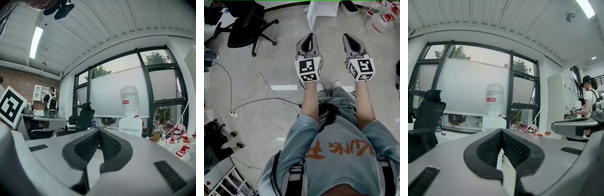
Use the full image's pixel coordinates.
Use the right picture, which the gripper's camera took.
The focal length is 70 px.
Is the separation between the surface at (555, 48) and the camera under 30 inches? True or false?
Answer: False
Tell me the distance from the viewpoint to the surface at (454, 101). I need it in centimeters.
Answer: I'd estimate 117.8 centimeters.
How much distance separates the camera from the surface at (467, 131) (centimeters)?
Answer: The camera is 117.1 centimeters from the surface at (467, 131).
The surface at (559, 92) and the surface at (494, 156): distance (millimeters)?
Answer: About 1733 millimeters, straight-line.
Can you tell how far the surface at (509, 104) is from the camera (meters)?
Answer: 1.500 meters from the camera.
